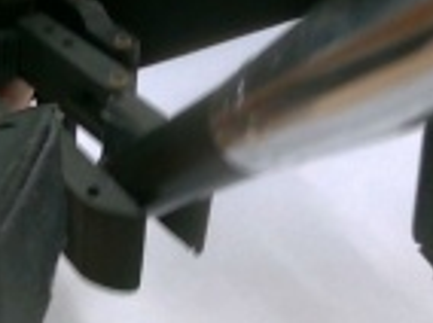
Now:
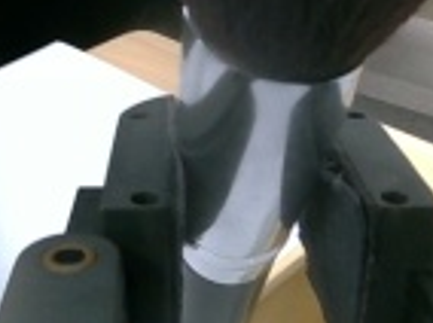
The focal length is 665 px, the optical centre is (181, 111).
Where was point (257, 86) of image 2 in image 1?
moved
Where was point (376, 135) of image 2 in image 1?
on the gripper
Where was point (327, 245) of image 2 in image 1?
on the gripper
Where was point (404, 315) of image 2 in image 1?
on the gripper
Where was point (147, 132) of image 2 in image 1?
on the gripper
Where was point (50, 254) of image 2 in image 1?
on the gripper
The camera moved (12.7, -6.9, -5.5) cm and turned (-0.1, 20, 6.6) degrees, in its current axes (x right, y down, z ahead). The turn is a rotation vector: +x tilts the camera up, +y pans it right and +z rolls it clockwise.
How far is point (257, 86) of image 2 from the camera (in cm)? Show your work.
Match in image 1: it moved, so can't triangulate
Depth by eye ≈ 7.6 cm
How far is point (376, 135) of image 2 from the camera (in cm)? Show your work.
Match in image 1: it moves with the camera, so can't triangulate
Depth by eye ≈ 9.3 cm
